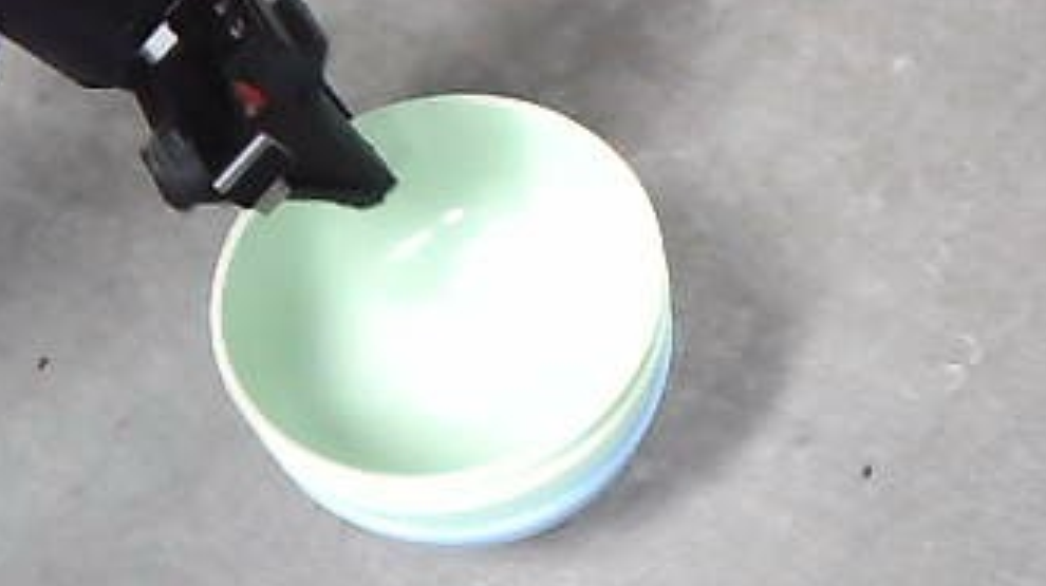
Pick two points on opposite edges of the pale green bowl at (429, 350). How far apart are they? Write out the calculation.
Actual span ≈ 13.7 cm
Opposite edges: (280, 457), (626, 166)
Apparent span = √((626 - 280)² + (457 - 166)²) = 452 px
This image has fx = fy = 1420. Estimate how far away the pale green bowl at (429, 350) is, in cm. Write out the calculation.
Depth = focal length × actual span / apparent span = 1420 × 13.7 / 452 = 43.0 cm
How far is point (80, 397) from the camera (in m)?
0.518
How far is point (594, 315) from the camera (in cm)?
46.3
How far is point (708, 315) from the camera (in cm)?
50.0
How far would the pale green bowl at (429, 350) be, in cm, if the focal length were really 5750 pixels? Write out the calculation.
Depth = focal length × actual span / apparent span = 5750 × 13.7 / 452 = 174.3 cm
